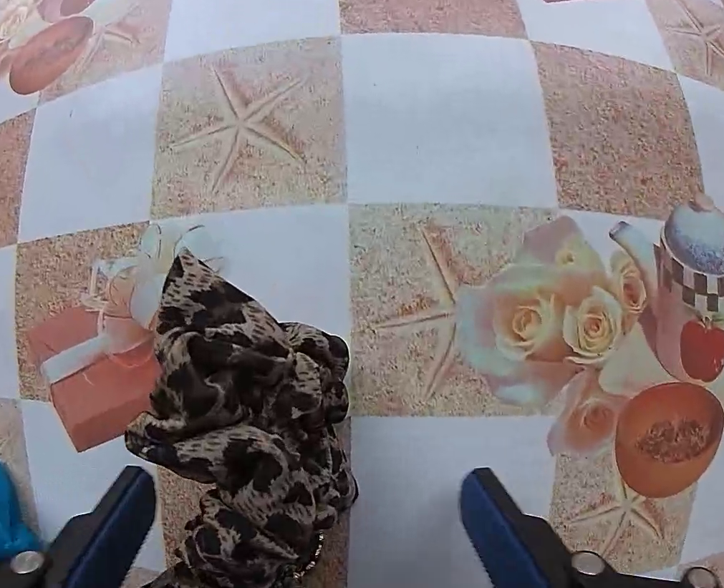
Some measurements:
Depth estimate for the spot at <601, 136>, please. [inches] Format: JSON
Answer:
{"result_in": 5.1}
Out of the spot at <351, 531> and the spot at <314, 503>, which one is the farther away? Format: JSON
Answer:
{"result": "spot at <351, 531>"}
Report the depth value at the spot at <390, 78>. [inches] Format: JSON
Answer:
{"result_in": 5.3}
If I'm looking through this camera, how far away is the spot at <256, 579>? [inches] Format: JSON
Answer:
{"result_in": 3.0}
how far away is the spot at <62, 395> from the camera in this shot
[inches] Format: JSON
Answer:
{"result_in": 5.2}
Is distance camera to the spot at <532, 360> smaller than 3 in? Format: JSON
Answer:
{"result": false}
Straight-line distance, the spot at <256, 579> to the spot at <314, 503>? [inches] Format: JSON
Answer:
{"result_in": 0.8}
